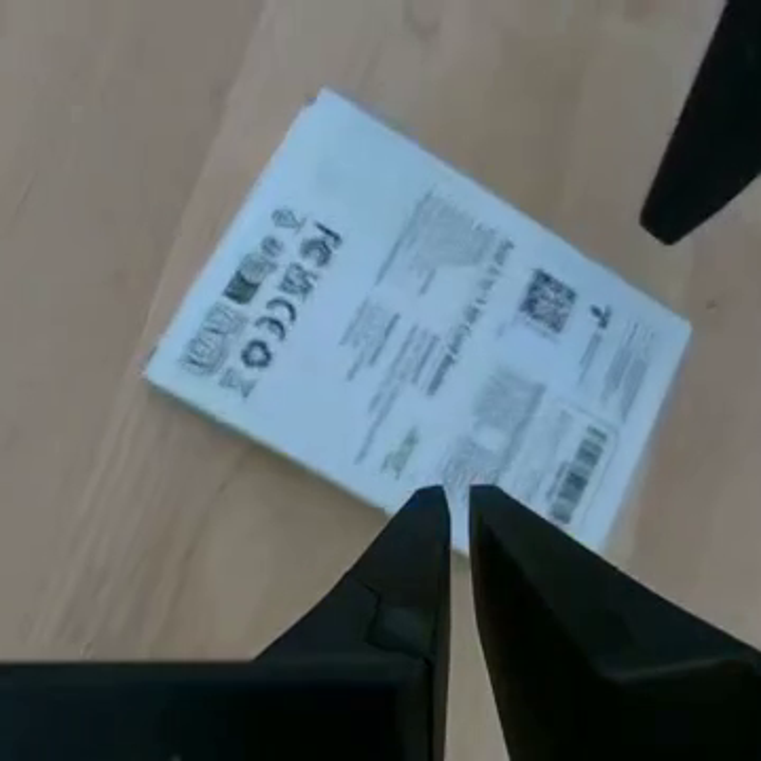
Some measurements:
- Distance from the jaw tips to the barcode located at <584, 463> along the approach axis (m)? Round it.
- ~0.06 m
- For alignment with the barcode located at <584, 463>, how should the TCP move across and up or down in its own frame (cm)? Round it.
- 4 cm to the right, 2 cm down
